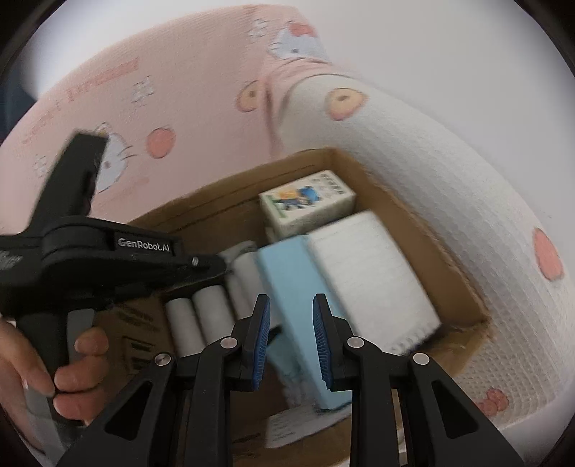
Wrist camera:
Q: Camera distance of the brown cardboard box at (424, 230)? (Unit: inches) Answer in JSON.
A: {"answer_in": 6.7}
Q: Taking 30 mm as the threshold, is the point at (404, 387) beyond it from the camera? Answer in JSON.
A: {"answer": true}
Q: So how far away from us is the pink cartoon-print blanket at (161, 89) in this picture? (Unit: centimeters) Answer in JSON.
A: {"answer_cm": 34.5}
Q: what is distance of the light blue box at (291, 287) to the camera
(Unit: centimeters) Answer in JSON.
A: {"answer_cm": 19.7}
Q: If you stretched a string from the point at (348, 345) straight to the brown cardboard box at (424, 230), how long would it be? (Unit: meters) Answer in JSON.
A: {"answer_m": 0.143}
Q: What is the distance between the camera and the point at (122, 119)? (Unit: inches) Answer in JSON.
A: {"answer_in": 13.1}
